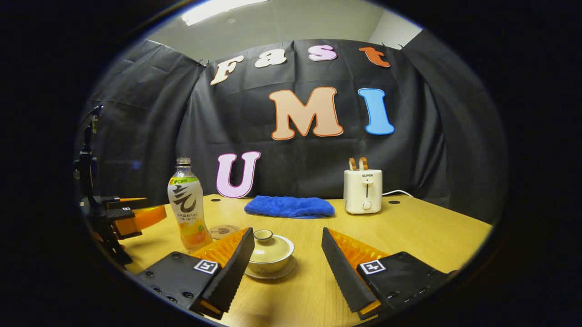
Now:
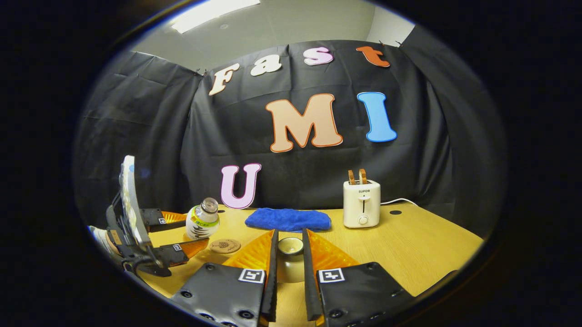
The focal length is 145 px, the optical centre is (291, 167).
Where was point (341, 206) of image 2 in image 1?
[340, 195]
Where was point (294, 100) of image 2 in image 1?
[297, 91]
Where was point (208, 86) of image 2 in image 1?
[210, 75]
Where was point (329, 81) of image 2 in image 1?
[332, 76]
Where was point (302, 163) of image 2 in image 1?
[302, 152]
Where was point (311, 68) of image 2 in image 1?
[315, 64]
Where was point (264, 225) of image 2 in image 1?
[265, 212]
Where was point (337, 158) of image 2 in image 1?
[337, 148]
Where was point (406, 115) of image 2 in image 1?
[403, 111]
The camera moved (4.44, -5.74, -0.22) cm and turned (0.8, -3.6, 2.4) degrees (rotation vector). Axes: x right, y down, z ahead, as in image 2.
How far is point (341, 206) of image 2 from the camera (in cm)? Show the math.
In image 1: (340, 195)
Lens distortion: too large to triangulate
Depth ≈ 68.4 cm
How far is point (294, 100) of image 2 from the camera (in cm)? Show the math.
In image 1: (297, 91)
Lens distortion: too large to triangulate
Depth ≈ 74.6 cm
